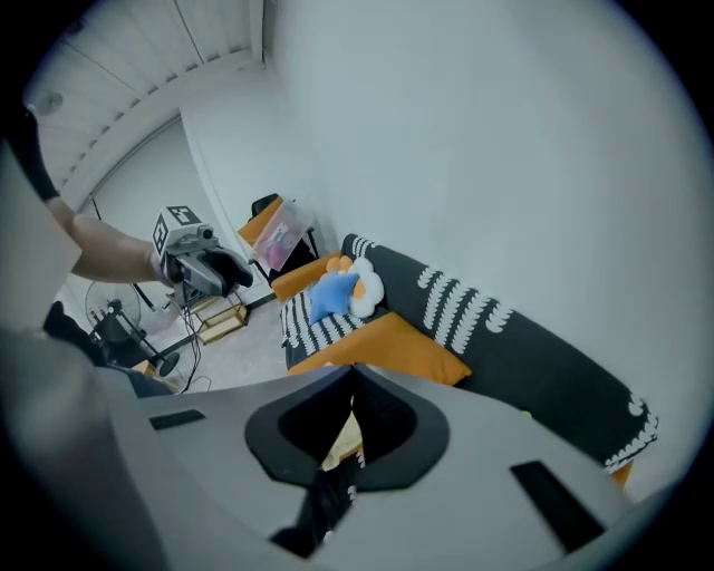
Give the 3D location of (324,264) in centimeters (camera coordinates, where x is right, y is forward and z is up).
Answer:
(-24.6, 120.7, 13.2)

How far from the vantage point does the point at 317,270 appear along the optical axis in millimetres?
1203

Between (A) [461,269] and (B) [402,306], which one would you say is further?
(B) [402,306]

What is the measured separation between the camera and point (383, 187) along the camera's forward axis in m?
0.63

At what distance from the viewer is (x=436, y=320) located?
52.5 cm

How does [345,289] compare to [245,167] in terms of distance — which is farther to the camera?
[245,167]

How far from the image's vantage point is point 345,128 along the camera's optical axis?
63.4 cm

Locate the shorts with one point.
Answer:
(325, 503)

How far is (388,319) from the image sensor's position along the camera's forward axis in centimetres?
68.0

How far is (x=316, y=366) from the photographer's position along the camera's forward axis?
54.7 cm

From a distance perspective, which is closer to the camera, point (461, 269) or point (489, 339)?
point (489, 339)

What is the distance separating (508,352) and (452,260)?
301 mm

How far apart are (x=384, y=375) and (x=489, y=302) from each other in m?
0.44

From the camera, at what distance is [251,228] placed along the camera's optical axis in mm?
1382

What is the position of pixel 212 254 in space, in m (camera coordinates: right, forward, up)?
(-0.248, 0.233, 0.048)

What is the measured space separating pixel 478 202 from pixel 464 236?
10.2cm

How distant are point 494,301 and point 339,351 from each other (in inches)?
20.31

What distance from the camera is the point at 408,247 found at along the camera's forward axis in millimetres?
657
